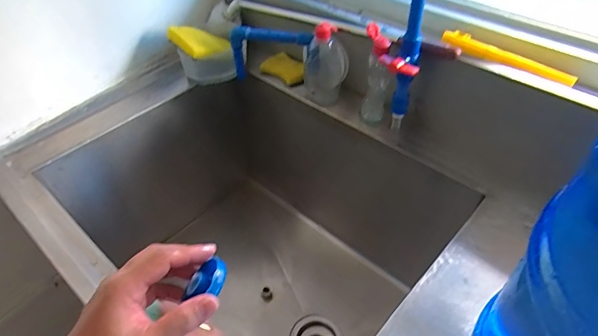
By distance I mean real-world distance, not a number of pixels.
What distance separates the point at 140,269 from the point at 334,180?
97.8cm

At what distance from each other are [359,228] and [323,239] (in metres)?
0.33

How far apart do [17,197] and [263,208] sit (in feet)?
1.86

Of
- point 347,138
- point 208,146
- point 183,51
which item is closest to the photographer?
point 183,51

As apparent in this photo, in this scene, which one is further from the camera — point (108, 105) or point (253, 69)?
point (253, 69)

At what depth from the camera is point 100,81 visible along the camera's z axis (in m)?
0.86

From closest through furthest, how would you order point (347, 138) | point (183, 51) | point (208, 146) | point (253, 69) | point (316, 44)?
point (316, 44), point (183, 51), point (253, 69), point (208, 146), point (347, 138)

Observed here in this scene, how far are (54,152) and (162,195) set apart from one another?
31.3cm

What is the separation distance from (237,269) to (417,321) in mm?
585

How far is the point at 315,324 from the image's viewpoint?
911 millimetres

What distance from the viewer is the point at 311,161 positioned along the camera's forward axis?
1244mm

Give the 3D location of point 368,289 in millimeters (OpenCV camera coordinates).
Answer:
(159, 278, 951)

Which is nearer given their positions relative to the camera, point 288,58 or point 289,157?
point 288,58

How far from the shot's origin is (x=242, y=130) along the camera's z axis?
1090mm

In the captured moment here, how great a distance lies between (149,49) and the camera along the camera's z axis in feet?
3.00

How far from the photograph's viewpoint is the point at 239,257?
102.7cm

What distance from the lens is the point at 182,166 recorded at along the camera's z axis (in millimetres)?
1018

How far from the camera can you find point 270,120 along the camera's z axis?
111.1 centimetres

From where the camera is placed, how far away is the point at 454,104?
2.545ft

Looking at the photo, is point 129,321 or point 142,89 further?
point 142,89

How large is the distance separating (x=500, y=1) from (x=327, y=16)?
1.171 feet

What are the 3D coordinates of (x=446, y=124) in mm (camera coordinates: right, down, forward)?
(278, -82, 786)

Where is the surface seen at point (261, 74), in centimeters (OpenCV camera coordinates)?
(-8.2, -20.4, 90.8)
